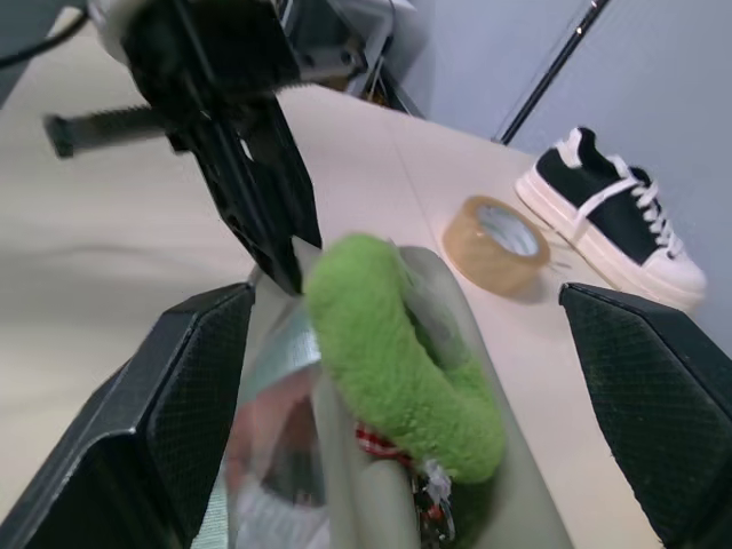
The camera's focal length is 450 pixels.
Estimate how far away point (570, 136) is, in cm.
57.1
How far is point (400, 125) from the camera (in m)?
0.624
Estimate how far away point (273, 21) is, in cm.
15.7
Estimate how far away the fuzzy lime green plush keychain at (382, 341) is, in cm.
10.0
